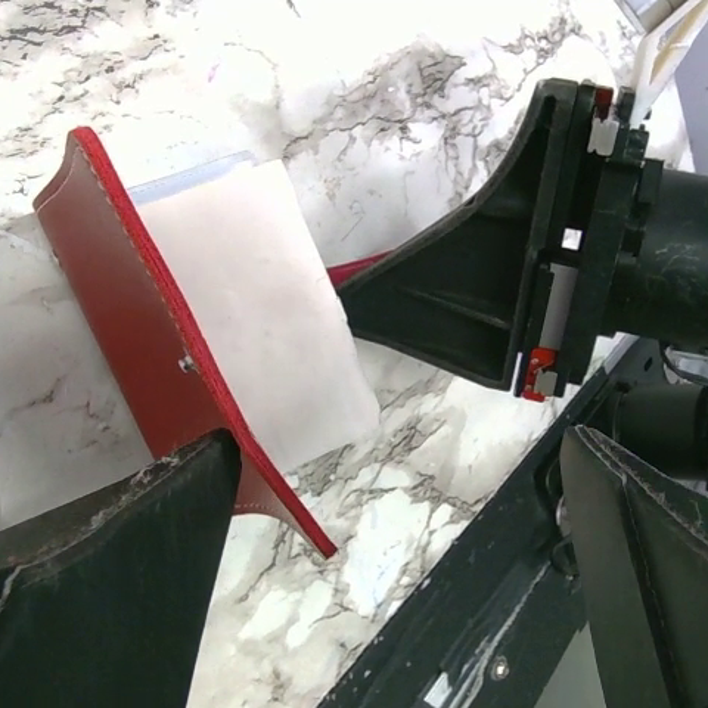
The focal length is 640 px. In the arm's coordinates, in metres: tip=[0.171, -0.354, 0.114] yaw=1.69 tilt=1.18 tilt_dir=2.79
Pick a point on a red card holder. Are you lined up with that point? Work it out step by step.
Red card holder: at (130, 298)
Spot straight below the gripper: (191, 437)
Offset right in the image ≈ -0.038 m
Offset up in the image ≈ 0.037 m
Image right, in the arm's axes = (cos(yaw), sin(yaw)) = (cos(1.69), sin(1.69)) = (-0.119, 0.993)
Image up, in the arm's axes = (-sin(yaw), cos(yaw)) = (-0.993, -0.119)
Move = offset right * image right + offset up * image up = -0.038 * (-0.119, 0.993) + 0.037 * (-0.993, -0.119) = (-0.032, -0.042) m
Goal = tip + move = (0.171, -0.354) + (-0.032, -0.042) = (0.139, -0.396) m
Distance to move = sqrt((-0.032)^2 + (-0.042)^2) = 0.053 m
Lined up (within 0.02 m)? 0.053 >= 0.02, so no
